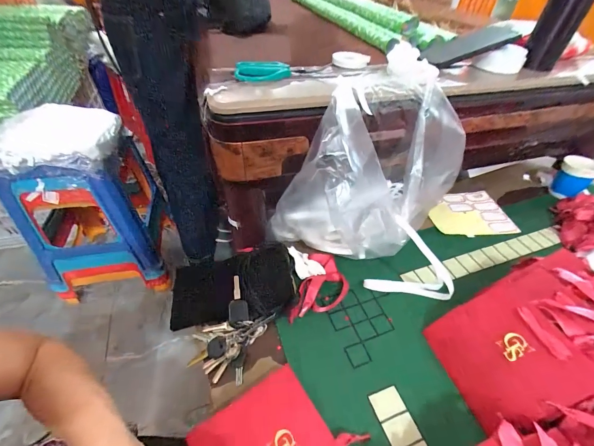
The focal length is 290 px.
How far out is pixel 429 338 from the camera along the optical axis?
41.3 centimetres

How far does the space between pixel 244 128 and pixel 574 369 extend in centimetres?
48.6

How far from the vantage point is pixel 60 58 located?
1427mm

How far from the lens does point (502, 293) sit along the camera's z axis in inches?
15.28

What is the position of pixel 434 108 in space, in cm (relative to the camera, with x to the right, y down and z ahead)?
(20.3, -16.9, 42.1)

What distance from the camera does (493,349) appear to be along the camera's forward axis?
0.371 metres

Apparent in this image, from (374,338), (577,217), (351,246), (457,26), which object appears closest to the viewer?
(374,338)

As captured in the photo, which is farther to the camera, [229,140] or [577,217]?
[577,217]

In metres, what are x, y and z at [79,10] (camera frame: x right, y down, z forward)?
(-1.135, -1.106, 1.489)

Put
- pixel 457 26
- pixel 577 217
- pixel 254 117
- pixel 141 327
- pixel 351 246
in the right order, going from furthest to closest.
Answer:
pixel 141 327 > pixel 457 26 > pixel 577 217 > pixel 351 246 > pixel 254 117

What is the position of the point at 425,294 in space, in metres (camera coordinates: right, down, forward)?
(0.212, 0.119, 0.472)

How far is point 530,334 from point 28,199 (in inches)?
42.18

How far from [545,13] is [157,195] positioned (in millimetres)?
1165

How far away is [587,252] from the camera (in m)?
0.540

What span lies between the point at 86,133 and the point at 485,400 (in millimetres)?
1107

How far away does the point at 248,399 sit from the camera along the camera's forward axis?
348mm

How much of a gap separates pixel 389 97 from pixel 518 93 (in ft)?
0.922

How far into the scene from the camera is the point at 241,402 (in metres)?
0.346

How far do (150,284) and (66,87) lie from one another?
1283 mm

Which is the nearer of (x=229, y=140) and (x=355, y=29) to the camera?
(x=229, y=140)

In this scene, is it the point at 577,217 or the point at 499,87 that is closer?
the point at 499,87

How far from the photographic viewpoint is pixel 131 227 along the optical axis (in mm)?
891

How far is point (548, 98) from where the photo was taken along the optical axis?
1.704ft
